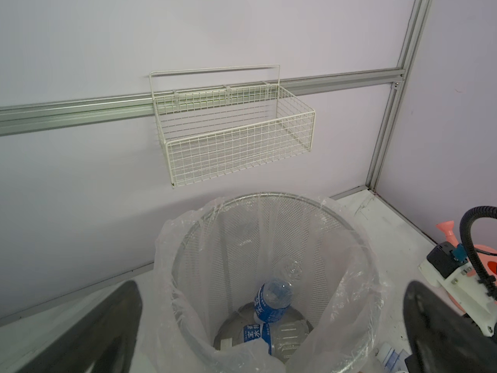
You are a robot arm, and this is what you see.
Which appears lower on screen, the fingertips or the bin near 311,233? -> The fingertips are lower in the picture.
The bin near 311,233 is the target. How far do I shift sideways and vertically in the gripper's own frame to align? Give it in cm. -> To line the gripper up with the bin near 311,233 in its own frame, it should move 6.7 centimeters right and 23.5 centimeters down.
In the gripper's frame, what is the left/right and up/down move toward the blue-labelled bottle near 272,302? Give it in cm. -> The gripper should go 0.1 centimeters left and 37.0 centimeters down.
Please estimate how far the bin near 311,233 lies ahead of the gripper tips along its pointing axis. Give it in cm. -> Close to 27.6 centimeters.
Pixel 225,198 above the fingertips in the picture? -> Yes.
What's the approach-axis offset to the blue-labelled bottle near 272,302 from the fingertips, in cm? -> Approximately 25.3 centimeters.
